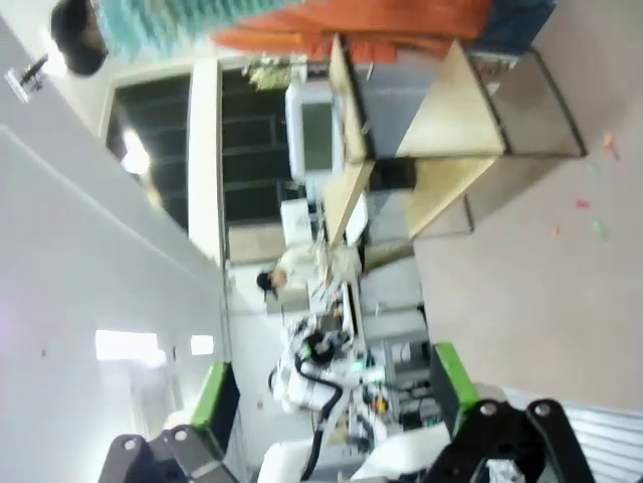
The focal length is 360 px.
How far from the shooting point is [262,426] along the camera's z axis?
5.494 metres

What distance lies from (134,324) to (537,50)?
3025 millimetres

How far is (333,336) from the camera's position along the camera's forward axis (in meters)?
0.903

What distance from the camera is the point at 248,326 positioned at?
5770mm

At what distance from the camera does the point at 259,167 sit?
627.3 centimetres

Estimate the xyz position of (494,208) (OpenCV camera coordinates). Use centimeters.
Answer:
(36.2, -8.4, 69.2)

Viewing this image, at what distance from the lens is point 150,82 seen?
19.978ft

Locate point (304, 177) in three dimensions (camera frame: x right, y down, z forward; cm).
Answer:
(-2.4, -9.9, 49.3)

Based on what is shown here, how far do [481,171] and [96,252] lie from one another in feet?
8.309

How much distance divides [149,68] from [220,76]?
1.466 m

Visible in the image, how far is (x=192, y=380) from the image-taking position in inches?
146.73

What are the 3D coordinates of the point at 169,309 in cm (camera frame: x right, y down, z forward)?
(-156.9, 62.0, 343.8)

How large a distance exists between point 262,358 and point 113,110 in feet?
18.062

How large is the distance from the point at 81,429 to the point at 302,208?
13.397 feet

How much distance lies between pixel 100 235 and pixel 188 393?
6.717 ft

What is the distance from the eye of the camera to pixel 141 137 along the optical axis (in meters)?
5.885

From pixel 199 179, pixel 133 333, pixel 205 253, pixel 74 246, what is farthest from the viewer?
pixel 199 179

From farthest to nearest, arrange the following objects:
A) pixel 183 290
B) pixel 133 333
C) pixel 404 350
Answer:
pixel 183 290 → pixel 404 350 → pixel 133 333

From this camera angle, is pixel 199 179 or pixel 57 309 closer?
pixel 57 309

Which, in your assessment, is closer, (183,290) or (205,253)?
(183,290)

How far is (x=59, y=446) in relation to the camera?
1344 millimetres

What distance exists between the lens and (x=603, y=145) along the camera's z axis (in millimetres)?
372

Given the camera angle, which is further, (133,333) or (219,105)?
(219,105)
